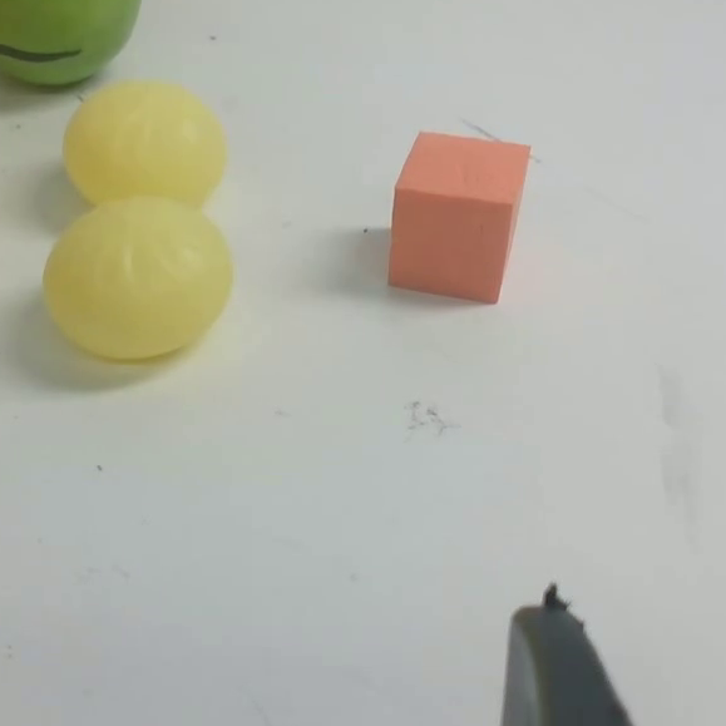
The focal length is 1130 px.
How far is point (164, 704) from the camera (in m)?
0.256
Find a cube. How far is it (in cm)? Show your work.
Position in the image: (460, 183)
Endpoints: (438, 294), (469, 138)
Apparent size = sqrt((469 - 438)^2 + (294 - 138)^2) = 159 px
True size: about 4.8 cm
Depth = focal length * true size / apparent size = 1130 * 4.8 / 159 = 34.1 cm
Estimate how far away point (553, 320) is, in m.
0.349
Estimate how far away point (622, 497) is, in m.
0.296
